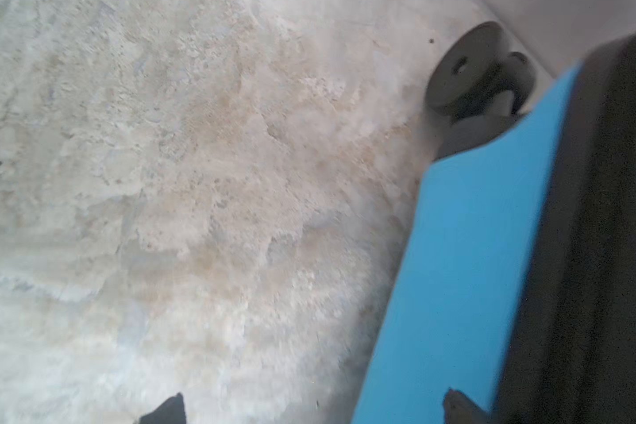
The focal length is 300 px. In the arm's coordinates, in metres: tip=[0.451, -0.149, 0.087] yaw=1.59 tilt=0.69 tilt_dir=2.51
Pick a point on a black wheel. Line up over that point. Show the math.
Black wheel: pixel (464, 68)
Where the gripper would land: (249, 348)
Offset right in the picture ≈ 0.130 m
Offset up in the picture ≈ 0.161 m
Picture right, in the arm's axes = (cos(yaw), sin(yaw)) = (cos(1.59), sin(1.59)) = (-0.019, 1.000)
Picture up, in the arm's axes = (-sin(yaw), cos(yaw)) = (-1.000, -0.019)
Move = offset right × picture right + offset up × picture up = 0.130 × (-0.019, 1.000) + 0.161 × (-1.000, -0.019) = (-0.163, 0.127) m
Goal = tip + move = (0.451, -0.149) + (-0.163, 0.127) = (0.288, -0.022) m
Distance to move = √((-0.163)² + 0.127²) = 0.207 m
Lined up to begin with (within 0.02 m)? 0.207 ≥ 0.02, so no
